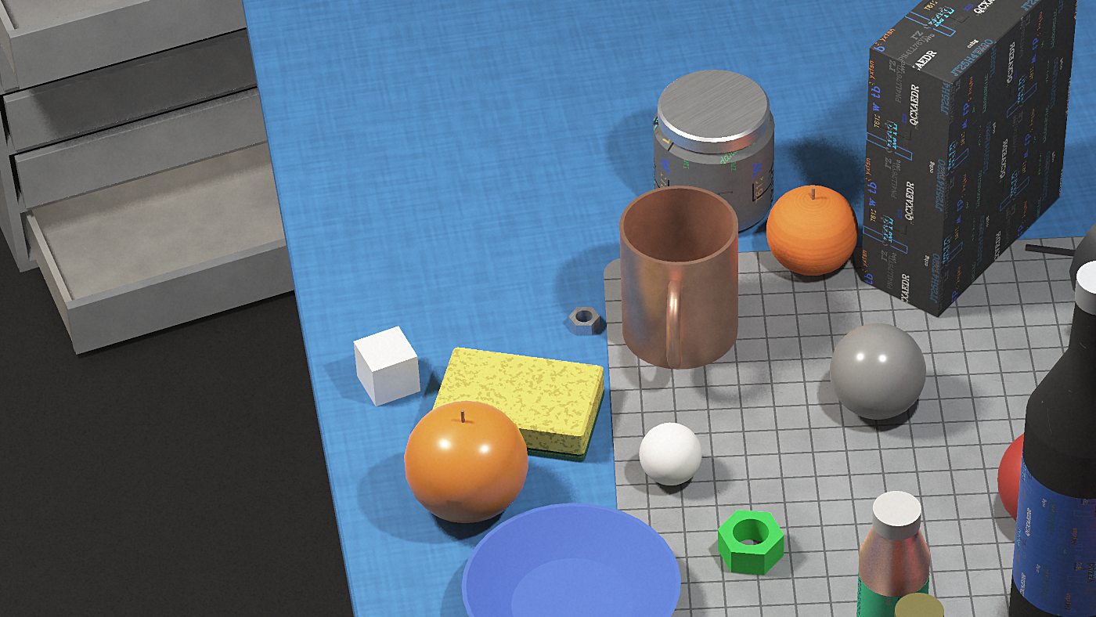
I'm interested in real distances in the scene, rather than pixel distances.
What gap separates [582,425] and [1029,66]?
1.328ft

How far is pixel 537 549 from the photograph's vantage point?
225.7 cm

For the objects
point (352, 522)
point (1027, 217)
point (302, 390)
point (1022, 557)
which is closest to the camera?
point (1022, 557)

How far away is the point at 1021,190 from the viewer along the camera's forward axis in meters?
2.446

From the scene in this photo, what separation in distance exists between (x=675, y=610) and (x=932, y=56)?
416 millimetres

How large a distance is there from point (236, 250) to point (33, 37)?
0.438m

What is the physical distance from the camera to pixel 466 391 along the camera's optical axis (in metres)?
2.346

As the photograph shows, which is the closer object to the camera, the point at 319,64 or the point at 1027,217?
the point at 1027,217

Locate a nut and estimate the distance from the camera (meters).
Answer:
(751, 530), 2.263 meters

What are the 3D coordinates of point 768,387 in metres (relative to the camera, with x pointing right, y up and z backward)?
(0.155, -0.056, -2.374)

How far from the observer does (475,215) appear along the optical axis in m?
2.522

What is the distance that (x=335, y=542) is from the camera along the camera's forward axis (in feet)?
11.318

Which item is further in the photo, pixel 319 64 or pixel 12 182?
pixel 12 182

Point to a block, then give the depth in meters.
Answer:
[387,366], 2.358 meters

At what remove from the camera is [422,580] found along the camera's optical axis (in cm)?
225.6

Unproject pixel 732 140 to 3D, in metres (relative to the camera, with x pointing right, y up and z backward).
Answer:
(0.133, 0.121, -2.432)

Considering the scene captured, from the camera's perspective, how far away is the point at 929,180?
7.679ft

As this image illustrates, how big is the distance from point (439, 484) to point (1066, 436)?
43.4 centimetres

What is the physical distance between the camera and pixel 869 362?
230.3 cm
